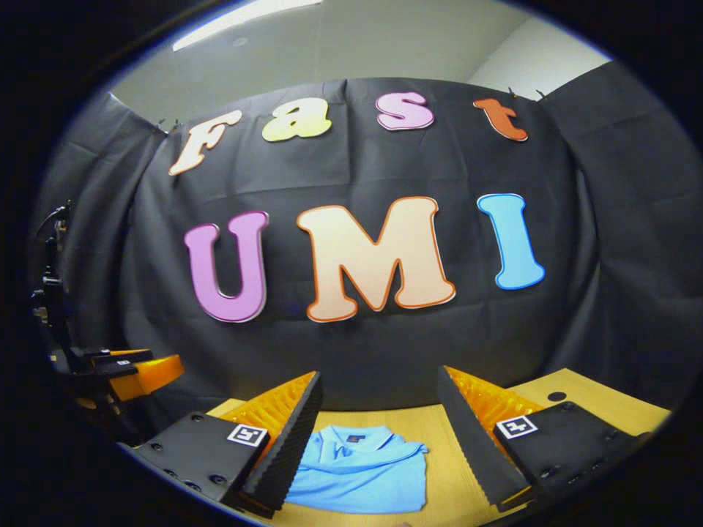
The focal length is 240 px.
Does the camera see the surface at 393,99 from a shorter distance than the surface at 318,279? no
how far between the surface at 398,260 and the surface at 434,95 81.9cm
What's the distance to the surface at 434,95 from the camera position? 67.4cm
Using depth, how far is the surface at 458,271 from the surface at 287,380? 54.1cm
How far is the surface at 261,161 located from the surface at 393,99? 56.4cm
